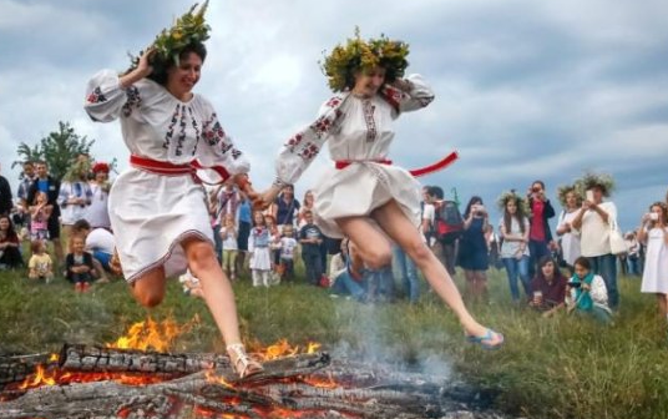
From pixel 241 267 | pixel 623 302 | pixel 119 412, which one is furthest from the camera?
pixel 241 267

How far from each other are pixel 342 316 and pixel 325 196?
10.5 feet

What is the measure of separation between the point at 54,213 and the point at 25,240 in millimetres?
6565

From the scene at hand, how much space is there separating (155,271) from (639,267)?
1451 cm

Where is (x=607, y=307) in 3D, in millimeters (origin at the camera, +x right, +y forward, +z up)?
(3520, 10208, -1259)

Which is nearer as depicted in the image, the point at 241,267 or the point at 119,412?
the point at 119,412

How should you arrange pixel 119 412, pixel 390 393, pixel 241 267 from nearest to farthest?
1. pixel 119 412
2. pixel 390 393
3. pixel 241 267

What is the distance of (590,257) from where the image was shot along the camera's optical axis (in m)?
11.2

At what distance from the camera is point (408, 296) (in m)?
12.0

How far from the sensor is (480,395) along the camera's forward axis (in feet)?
20.8

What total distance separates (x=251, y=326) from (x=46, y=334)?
7.31 ft

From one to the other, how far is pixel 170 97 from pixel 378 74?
1.82 m

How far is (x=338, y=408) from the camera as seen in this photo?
574 cm

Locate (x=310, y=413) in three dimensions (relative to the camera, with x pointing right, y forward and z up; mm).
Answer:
(-163, 5649, -1442)

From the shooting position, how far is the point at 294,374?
6.10 metres

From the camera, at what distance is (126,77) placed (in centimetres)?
558

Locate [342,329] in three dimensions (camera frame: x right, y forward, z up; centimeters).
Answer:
(9, 907, -137)

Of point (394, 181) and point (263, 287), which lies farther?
point (263, 287)

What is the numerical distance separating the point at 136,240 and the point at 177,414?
1.35 metres

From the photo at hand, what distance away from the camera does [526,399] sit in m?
6.05

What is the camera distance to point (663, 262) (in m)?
10.3

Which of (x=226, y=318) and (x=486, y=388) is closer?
(x=226, y=318)

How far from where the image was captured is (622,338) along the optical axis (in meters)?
8.44
